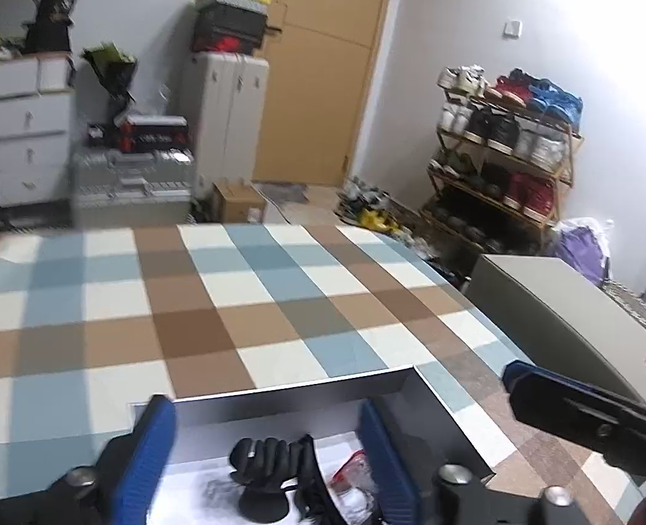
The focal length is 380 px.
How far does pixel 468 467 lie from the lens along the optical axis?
0.189 meters

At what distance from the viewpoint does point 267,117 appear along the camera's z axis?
2.122m

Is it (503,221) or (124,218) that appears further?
(503,221)

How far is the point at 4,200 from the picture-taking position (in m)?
1.149

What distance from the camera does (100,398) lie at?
0.221 m

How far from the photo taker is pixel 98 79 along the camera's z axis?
137.6cm

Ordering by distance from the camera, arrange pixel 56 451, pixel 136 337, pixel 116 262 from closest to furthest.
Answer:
pixel 56 451
pixel 136 337
pixel 116 262

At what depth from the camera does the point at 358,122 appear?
8.049 ft

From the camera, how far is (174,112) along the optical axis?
1760 millimetres

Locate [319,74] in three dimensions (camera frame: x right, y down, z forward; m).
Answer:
(0.012, -1.172, 2.141)

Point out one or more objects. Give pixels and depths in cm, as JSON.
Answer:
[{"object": "checked tablecloth", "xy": [157, 320], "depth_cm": 31.5}, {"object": "grey box", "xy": [297, 403], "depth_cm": 21.1}]

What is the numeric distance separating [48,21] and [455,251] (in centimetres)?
201.9

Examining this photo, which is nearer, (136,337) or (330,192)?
(136,337)

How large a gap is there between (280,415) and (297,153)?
2281 millimetres

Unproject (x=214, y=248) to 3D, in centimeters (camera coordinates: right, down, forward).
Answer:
(-13.7, -2.0, 46.5)

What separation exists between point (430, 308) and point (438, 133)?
4.835ft

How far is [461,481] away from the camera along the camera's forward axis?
7.0cm

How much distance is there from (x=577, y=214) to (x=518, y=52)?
85.5cm
